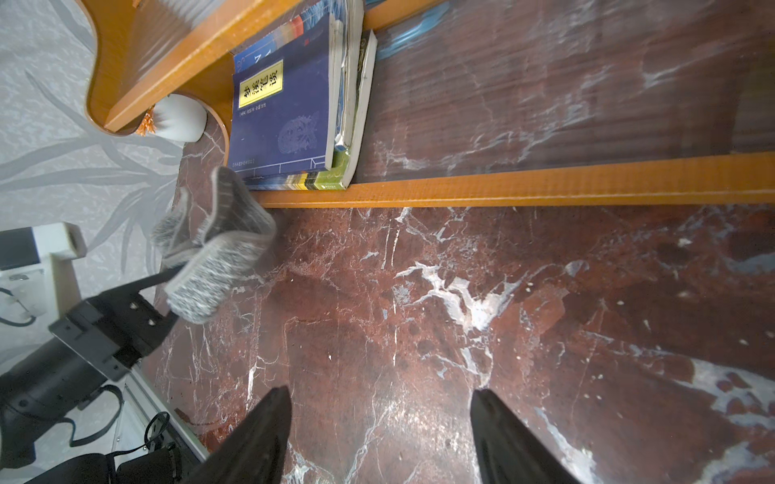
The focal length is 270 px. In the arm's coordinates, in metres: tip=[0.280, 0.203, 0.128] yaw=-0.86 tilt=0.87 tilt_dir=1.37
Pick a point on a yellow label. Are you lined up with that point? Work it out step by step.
Yellow label: at (262, 84)
Spot straight below the gripper: (483, 350)
Gap right in the image: about -0.220 m
Gap up in the image: about 0.263 m
Image right, in the arm's axes = (cos(yaw), sin(yaw)) = (cos(-0.86), sin(-0.86)) = (0.652, -0.758)
Image up, in the arm's axes = (-sin(yaw), cos(yaw)) = (0.758, 0.652)
Move = gap right * image right + gap up * image up = -0.220 * (0.652, -0.758) + 0.263 * (0.758, 0.652) = (0.056, 0.338) m
New position = tip + move = (0.280, 0.203) + (0.056, 0.338) = (0.336, 0.541) m
Length of the move = sqrt(0.056^2 + 0.338^2) = 0.343 m
Lined up (within 0.02 m)? 0.343 >= 0.02, so no
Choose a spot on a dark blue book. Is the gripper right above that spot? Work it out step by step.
Dark blue book: at (286, 89)
Spot straight below the gripper: (483, 350)
Gap right in the image: about -0.172 m
Gap up in the image: about 0.237 m
Image right, in the arm's axes = (cos(yaw), sin(yaw)) = (cos(-0.86), sin(-0.86)) = (0.652, -0.758)
Image up, in the arm's axes = (-sin(yaw), cos(yaw)) = (0.758, 0.652)
Move = gap right * image right + gap up * image up = -0.172 * (0.652, -0.758) + 0.237 * (0.758, 0.652) = (0.068, 0.285) m
New position = tip + move = (0.280, 0.203) + (0.068, 0.285) = (0.348, 0.488) m
Length of the move = sqrt(0.068^2 + 0.285^2) = 0.293 m
Lined up (within 0.02 m)? 0.293 >= 0.02, so no
